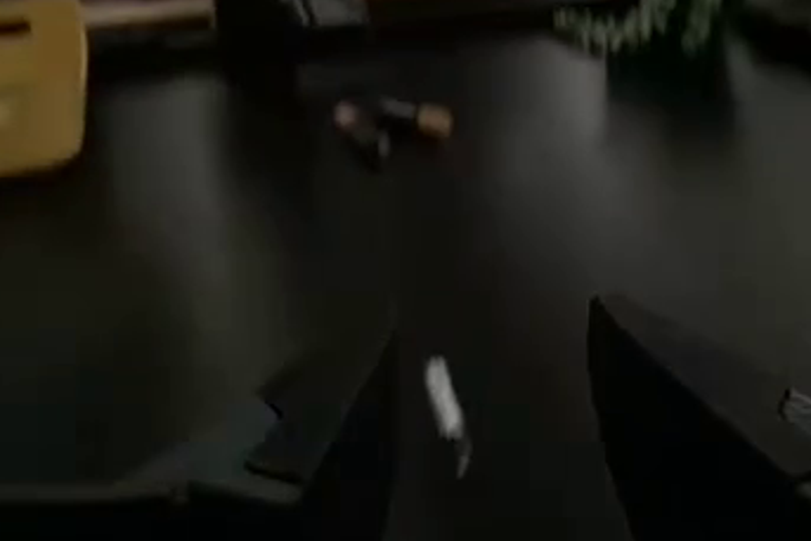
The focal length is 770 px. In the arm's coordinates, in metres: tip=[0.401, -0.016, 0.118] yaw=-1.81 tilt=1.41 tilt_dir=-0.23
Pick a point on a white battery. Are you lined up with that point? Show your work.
White battery: at (445, 398)
Spot straight below the gripper: below the picture
Offset right in the picture: about -0.009 m
Offset up in the picture: about 0.104 m
Picture right, in the arm's axes = (cos(yaw), sin(yaw)) = (cos(-1.81), sin(-1.81)) = (-0.237, -0.972)
Picture up, in the arm's axes = (-sin(yaw), cos(yaw)) = (0.972, -0.237)
Move = offset right * picture right + offset up * picture up = -0.009 * (-0.237, -0.972) + 0.104 * (0.972, -0.237) = (0.103, -0.016) m
Target = tip + move = (0.401, -0.016) + (0.103, -0.016) = (0.504, -0.032) m
Length of the move = sqrt(0.103^2 + (-0.016)^2) = 0.104 m
Lined up (within 0.02 m)? 0.104 >= 0.02, so no
